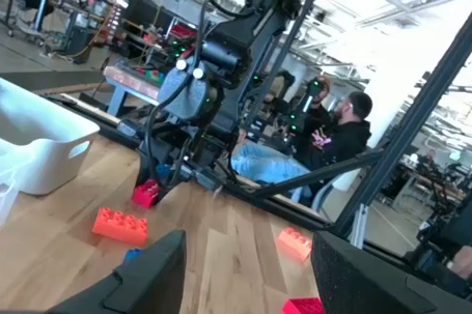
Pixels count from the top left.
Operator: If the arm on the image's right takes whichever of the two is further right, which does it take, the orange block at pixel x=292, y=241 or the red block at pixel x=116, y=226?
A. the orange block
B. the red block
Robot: A
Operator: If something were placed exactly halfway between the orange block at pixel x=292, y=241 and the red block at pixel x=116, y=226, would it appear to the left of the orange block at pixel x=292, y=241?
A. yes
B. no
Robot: A
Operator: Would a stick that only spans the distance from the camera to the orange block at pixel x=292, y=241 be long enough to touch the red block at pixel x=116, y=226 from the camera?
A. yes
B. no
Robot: A
